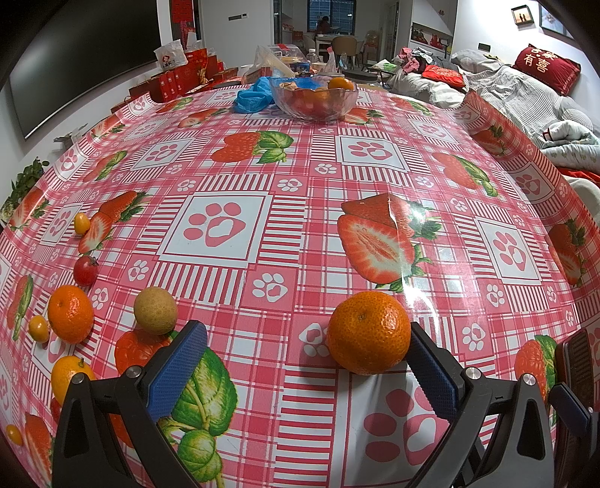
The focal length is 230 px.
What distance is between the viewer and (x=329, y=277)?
117 millimetres

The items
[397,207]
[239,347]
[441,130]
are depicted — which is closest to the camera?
[239,347]

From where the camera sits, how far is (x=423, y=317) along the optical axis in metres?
0.101

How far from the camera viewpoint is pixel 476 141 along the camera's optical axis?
10.16 inches

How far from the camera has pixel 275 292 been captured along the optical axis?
112 mm

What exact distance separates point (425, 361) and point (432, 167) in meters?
0.189

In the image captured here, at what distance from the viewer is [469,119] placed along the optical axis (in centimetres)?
29.3

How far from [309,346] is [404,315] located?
0.043m

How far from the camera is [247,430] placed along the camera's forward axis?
7.1 cm

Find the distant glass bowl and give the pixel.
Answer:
(313, 98)

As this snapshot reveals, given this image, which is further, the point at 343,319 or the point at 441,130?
the point at 441,130

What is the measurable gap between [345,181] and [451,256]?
9.4 cm

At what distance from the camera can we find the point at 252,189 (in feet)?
0.532

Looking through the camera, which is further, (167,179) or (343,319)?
(167,179)

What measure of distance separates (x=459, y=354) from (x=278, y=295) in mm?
98

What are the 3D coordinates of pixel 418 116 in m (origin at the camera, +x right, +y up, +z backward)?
(0.190, 0.213, -0.292)

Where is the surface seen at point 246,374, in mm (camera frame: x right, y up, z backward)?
(-23, -54, -87)

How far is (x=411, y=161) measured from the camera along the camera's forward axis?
19.4 cm
